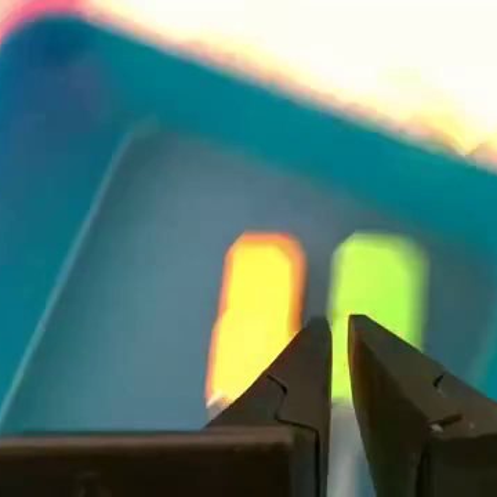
Input: Should the green spatula seen at <378, 282> go left or right, in this view, to end up in line with the gripper?
Output: left
Input: To get to the green spatula seen at <378, 282> in this view, which way must the orange-yellow spatula seen at <254, 311> slide, left or right?
Output: right
Input: Does a forward translation of 9 centimeters carry the gripper's fingertips past the point level with the green spatula seen at <378, 282>?
Output: Yep
